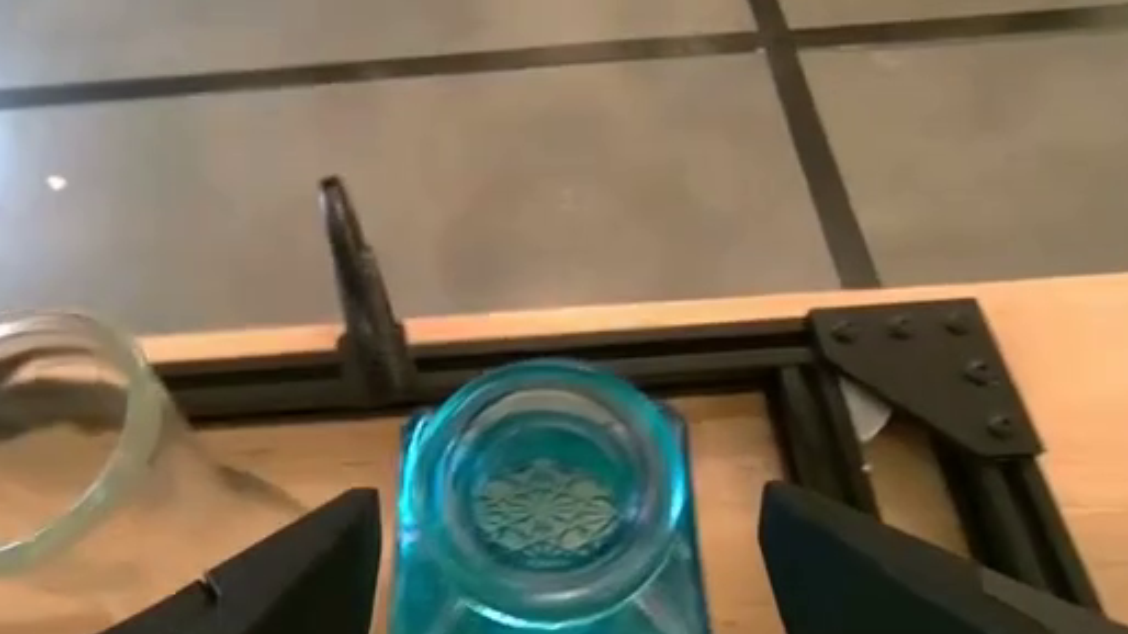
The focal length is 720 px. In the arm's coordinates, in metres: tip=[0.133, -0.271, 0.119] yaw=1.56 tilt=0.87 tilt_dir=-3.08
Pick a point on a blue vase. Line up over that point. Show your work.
Blue vase: pixel (547, 610)
Spot straight below the gripper: (574, 516)
Gap right in the picture ≈ -0.004 m
Gap up in the picture ≈ -0.014 m
Picture right, in the arm's axes = (cos(yaw), sin(yaw)) = (cos(1.56), sin(1.56)) = (0.011, 1.000)
Picture up, in the arm's axes = (-sin(yaw), cos(yaw)) = (-1.000, 0.011)
Move = gap right × picture right + gap up × picture up = -0.004 × (0.011, 1.000) + (-0.014) × (-1.000, 0.011) = (0.014, -0.004) m
New position = tip + move = (0.133, -0.271) + (0.014, -0.004) = (0.147, -0.275) m
Distance to move = √(0.014² + (-0.004)²) = 0.015 m
Lined up before moving (within 0.02 m)? 0.015 < 0.02, so yes
